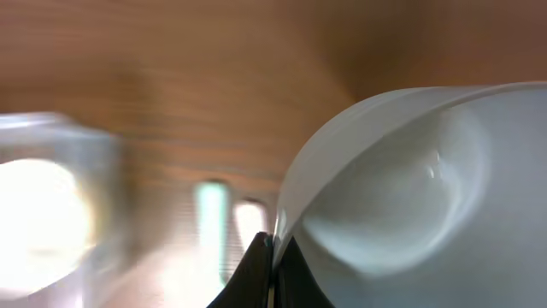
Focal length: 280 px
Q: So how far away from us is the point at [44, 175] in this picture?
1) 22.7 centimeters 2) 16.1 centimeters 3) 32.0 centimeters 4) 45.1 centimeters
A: 3) 32.0 centimeters
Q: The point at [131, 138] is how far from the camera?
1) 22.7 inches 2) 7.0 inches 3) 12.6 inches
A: 3) 12.6 inches
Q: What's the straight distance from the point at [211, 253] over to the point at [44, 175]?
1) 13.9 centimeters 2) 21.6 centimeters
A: 2) 21.6 centimeters
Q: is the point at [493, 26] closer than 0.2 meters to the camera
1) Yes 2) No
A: 2) No
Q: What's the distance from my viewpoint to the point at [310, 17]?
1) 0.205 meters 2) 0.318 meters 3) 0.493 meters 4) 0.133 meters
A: 2) 0.318 meters
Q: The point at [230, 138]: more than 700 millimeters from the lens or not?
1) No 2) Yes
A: 1) No
